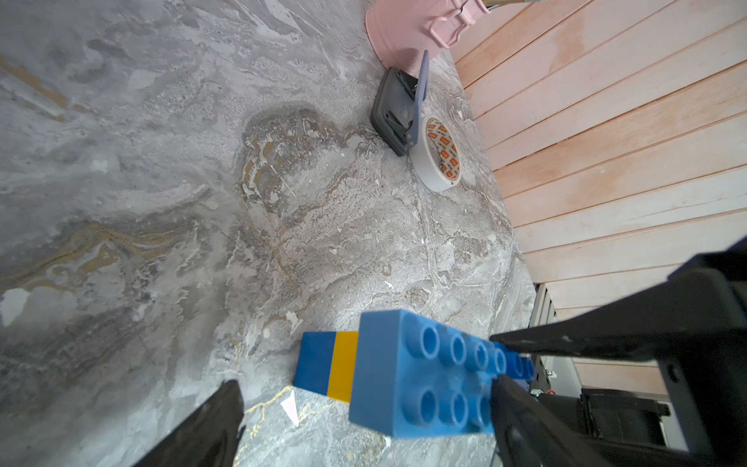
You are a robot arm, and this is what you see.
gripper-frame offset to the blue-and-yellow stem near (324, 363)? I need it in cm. The gripper should go 2.4 cm to the left, 3.9 cm down and 4.1 cm forward.
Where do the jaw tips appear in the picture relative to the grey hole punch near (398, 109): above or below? In the picture, the jaw tips are below the grey hole punch near (398, 109).
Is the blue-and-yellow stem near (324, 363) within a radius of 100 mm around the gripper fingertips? Yes
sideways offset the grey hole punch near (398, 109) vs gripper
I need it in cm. Should be 3.6 cm to the right.
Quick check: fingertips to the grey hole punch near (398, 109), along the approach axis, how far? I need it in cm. Roughly 26.5 cm.
